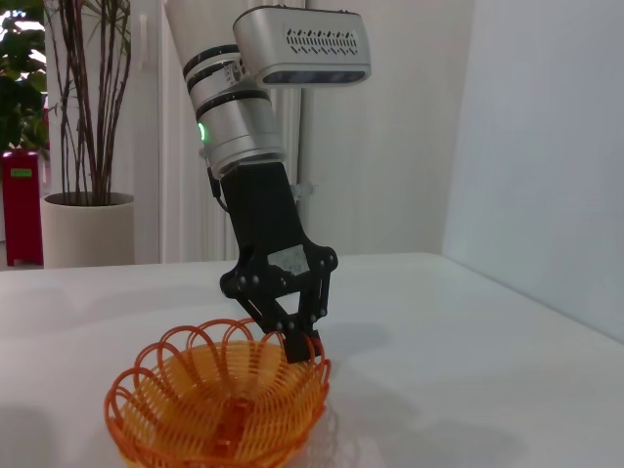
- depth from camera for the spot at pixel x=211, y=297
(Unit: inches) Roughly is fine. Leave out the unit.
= 24
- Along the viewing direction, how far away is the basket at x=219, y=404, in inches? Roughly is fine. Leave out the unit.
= 15
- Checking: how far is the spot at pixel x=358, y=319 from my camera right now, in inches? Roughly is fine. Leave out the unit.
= 23
